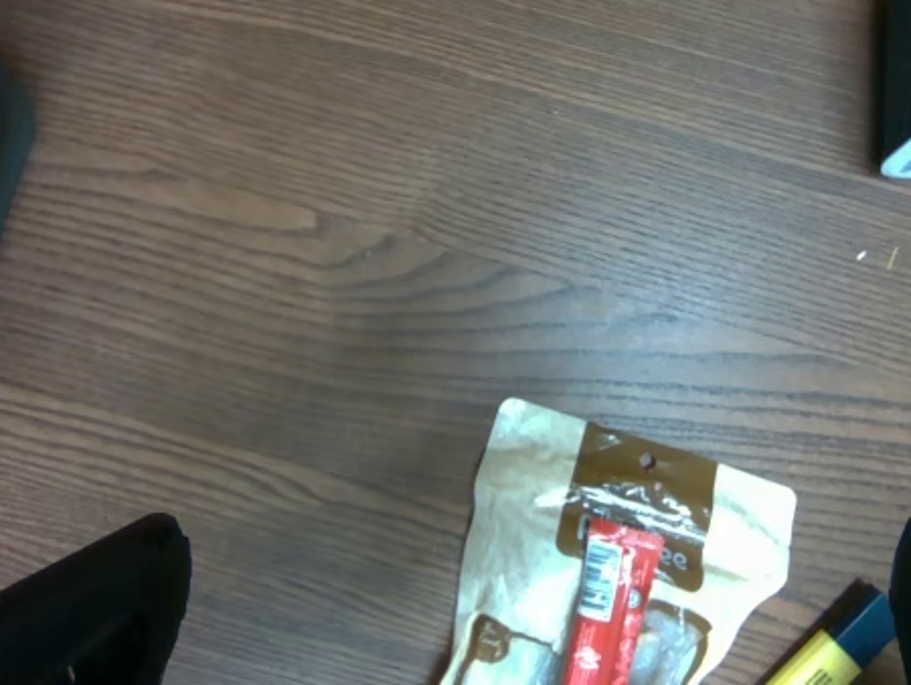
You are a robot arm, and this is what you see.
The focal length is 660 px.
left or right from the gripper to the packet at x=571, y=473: right
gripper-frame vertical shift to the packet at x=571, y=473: down 13 cm
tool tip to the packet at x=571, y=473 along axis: 18 cm
